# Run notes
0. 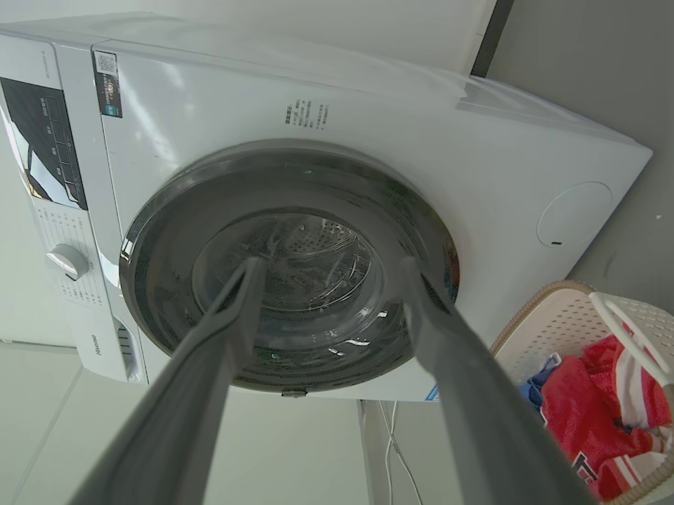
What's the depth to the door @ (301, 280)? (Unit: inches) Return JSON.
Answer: {"estimate_in": 23.5}
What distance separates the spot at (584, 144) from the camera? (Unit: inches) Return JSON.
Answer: {"estimate_in": 17.5}
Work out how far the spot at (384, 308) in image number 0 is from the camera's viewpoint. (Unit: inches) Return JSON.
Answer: {"estimate_in": 22.7}
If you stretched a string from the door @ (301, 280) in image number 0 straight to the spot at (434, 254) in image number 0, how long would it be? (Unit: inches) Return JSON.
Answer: {"estimate_in": 9.3}
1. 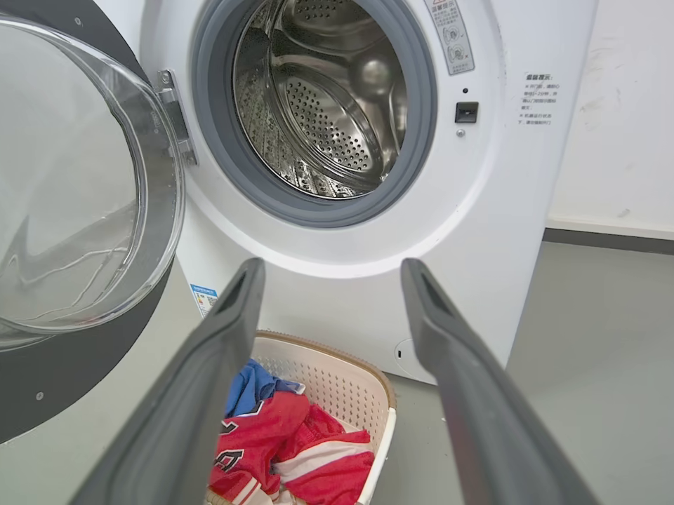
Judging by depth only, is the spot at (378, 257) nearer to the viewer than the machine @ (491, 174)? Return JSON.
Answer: {"estimate": false}
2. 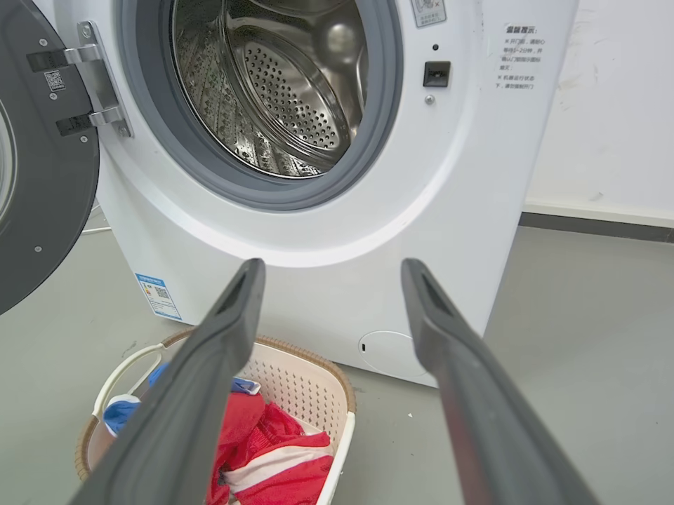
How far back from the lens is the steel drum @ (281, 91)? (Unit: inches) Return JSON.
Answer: {"estimate_in": 29.3}
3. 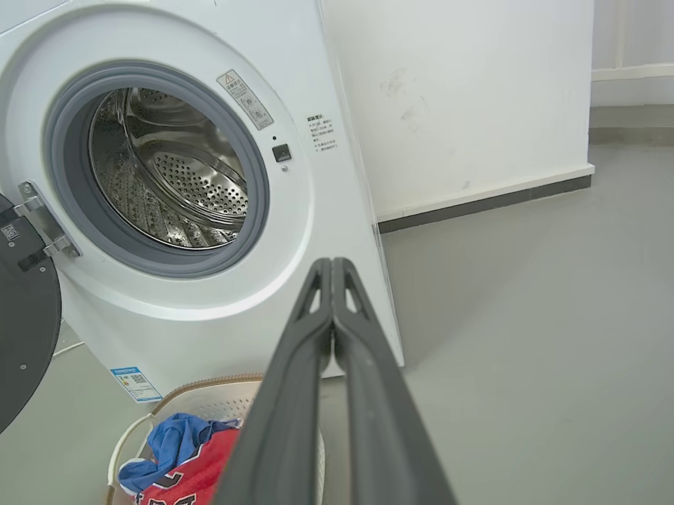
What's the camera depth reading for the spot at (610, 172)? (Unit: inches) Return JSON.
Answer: {"estimate_in": 44.2}
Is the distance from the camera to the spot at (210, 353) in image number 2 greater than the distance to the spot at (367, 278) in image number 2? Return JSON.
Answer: {"estimate": false}
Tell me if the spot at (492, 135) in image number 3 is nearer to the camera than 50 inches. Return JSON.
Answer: {"estimate": true}
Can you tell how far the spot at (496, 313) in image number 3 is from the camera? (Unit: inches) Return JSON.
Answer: {"estimate_in": 30.4}
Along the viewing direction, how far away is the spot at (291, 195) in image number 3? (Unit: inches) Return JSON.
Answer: {"estimate_in": 20.2}
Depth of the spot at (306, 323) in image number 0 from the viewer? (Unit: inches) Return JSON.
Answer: {"estimate_in": 25.8}
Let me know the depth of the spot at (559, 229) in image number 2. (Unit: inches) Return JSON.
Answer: {"estimate_in": 37.2}
